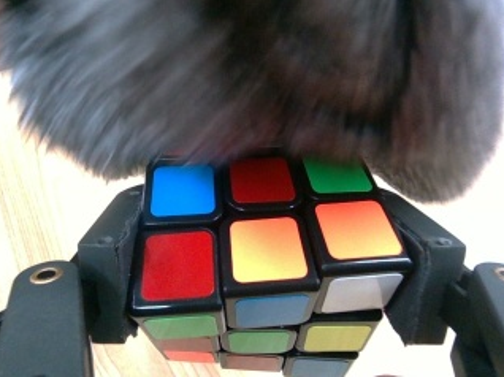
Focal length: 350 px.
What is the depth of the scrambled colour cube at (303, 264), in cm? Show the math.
Physical size ≈ 5.7 cm
Edges: (137, 246), (403, 276)
Size in the image = sqrt((403 - 137)^2 + (276 - 246)^2) = 268 px
Depth = focal length * physical size / size in the image = 350 * 5.7 / 268 = 7.4 cm
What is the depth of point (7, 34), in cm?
8.2
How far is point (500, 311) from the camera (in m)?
0.05
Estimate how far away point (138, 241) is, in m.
0.08
